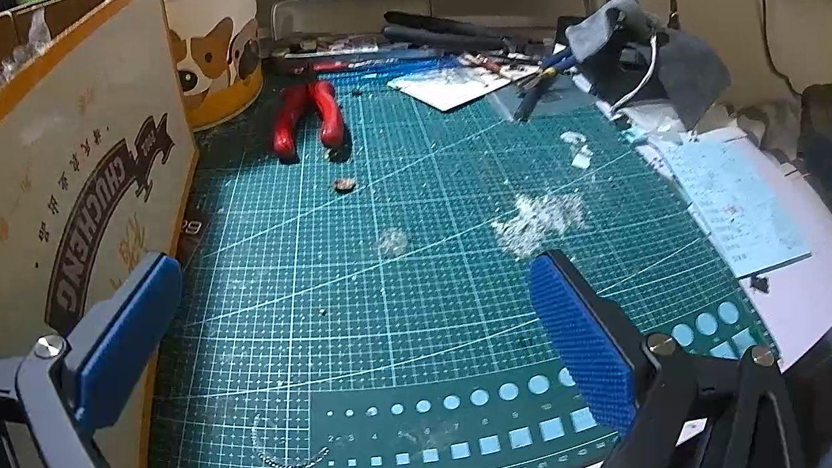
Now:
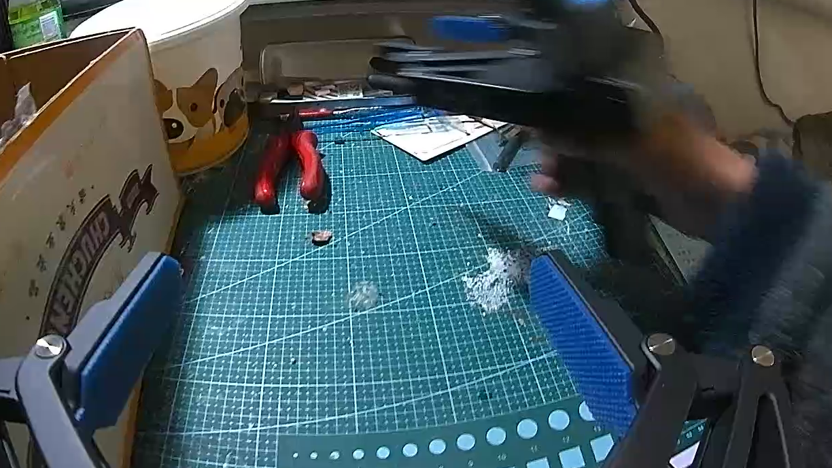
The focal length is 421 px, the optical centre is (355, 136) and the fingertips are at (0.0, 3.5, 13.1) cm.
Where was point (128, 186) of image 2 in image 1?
[144, 132]
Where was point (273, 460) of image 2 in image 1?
[306, 420]
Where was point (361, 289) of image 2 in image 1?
[389, 236]
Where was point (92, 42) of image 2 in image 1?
out of view
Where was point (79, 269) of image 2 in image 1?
[93, 214]
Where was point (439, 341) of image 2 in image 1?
[474, 287]
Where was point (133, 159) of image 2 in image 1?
[147, 107]
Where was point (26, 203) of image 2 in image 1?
[37, 137]
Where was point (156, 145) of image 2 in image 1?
[170, 95]
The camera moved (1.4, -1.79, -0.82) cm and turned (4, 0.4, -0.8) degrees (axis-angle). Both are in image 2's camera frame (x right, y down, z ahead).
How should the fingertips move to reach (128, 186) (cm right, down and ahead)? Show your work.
Match in image 1: (144, 132)
Lens distortion: too large to triangulate
Depth by eye ~ 22.0 cm
Right of the camera ~ -13.3 cm
Down from the camera ~ 2.9 cm
Offset = (right, down, depth) - fingertips = (-13.3, 2.9, 22.0) - (0.0, 3.5, 13.1) = (-13.3, -0.6, 8.9) cm
Between the fingers? no
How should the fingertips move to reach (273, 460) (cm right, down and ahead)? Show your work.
Match in image 1: (306, 420)
Lens distortion: too large to triangulate
Depth by eye ~ 15.1 cm
Right of the camera ~ -3.8 cm
Down from the camera ~ 15.1 cm
Offset = (right, down, depth) - fingertips = (-3.8, 15.1, 15.1) - (0.0, 3.5, 13.1) = (-3.8, 11.6, 2.0) cm
Between the fingers? no
